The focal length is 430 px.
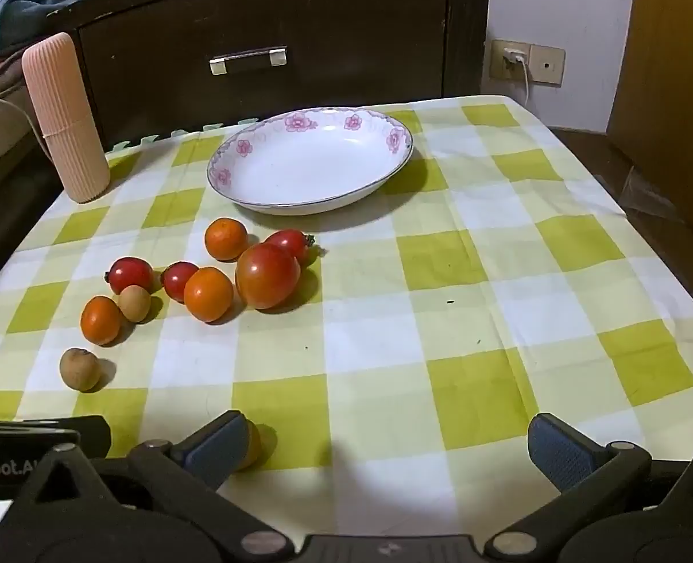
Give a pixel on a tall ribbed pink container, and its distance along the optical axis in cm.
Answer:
(67,120), 34.2 cm

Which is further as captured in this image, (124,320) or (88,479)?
(124,320)

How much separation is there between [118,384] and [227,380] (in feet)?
0.252

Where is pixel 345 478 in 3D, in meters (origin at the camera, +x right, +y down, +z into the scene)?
(-0.002, 0.095, 0.191)

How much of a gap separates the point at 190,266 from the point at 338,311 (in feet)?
0.357

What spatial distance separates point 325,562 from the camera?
0.050 meters

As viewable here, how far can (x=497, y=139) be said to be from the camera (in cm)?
41.4

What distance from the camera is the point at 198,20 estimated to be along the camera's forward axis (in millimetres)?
412

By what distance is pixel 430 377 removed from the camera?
22.9 centimetres

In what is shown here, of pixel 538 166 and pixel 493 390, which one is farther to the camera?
pixel 538 166

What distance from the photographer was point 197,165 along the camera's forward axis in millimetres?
435

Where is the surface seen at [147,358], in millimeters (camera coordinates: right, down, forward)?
(-130, 47, 255)

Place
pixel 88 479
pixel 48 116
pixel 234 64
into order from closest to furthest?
1. pixel 88 479
2. pixel 48 116
3. pixel 234 64

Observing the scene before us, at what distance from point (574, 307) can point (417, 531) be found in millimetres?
175

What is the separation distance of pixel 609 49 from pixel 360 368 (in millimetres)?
972

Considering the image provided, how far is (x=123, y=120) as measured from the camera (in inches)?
19.30

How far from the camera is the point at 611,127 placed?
847 millimetres

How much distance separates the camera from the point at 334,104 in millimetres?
493
